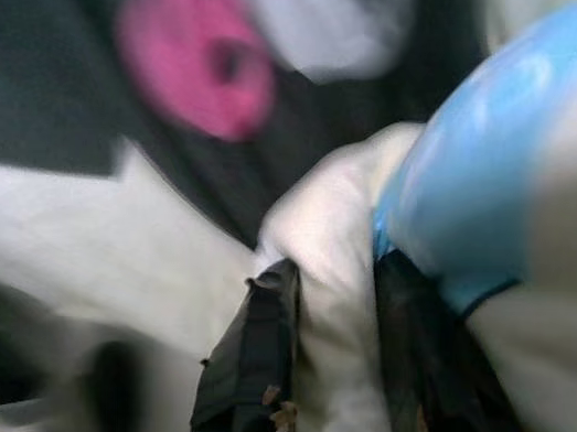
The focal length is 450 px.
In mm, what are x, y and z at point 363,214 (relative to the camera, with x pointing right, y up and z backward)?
(17, 0, -101)

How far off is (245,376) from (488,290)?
40 mm

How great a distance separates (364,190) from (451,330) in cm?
4.3

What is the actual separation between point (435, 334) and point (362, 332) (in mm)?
20

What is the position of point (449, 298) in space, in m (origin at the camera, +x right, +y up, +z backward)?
(0.028, -0.014, -0.076)

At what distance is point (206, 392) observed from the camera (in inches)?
2.65

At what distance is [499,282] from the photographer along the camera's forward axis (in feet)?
0.230

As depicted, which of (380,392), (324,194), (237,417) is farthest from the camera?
(324,194)

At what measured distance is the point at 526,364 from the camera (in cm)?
6.5

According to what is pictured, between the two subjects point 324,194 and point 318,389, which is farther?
point 324,194

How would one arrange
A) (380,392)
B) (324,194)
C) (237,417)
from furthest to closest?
(324,194), (380,392), (237,417)

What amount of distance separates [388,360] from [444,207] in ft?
0.099

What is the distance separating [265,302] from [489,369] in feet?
0.121

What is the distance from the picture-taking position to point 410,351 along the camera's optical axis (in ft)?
0.233

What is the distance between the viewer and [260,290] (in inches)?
3.19

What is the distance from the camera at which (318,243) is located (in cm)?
9.5

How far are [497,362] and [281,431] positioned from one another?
3.4cm

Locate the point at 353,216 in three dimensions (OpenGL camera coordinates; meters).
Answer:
(0.015, 0.000, -0.100)

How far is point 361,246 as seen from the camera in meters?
0.096

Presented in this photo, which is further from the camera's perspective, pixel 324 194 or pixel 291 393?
pixel 324 194

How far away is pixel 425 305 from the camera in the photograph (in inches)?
2.95

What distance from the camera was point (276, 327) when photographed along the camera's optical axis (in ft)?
0.240

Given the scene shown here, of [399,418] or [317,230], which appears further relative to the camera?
[317,230]
